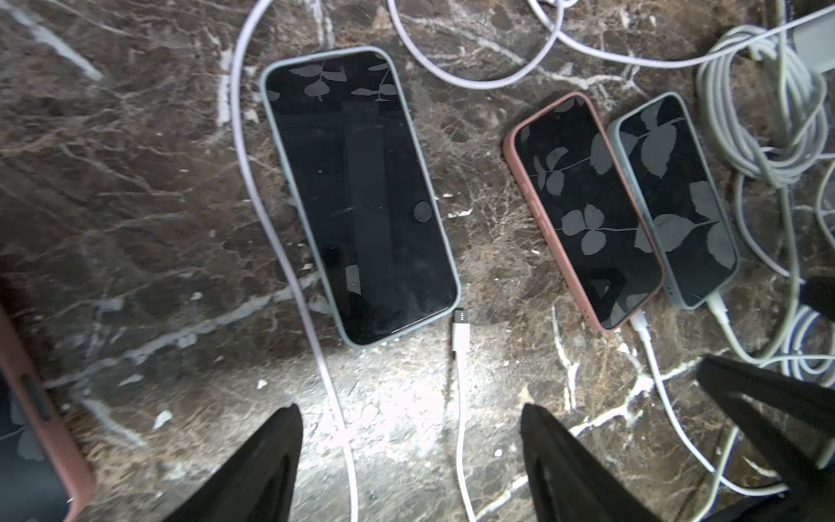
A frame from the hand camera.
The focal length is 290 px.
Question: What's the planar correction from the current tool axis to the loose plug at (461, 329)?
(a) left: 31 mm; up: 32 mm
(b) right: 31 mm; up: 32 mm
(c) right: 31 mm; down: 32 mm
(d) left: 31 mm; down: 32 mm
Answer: c

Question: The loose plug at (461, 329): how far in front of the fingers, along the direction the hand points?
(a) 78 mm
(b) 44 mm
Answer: a

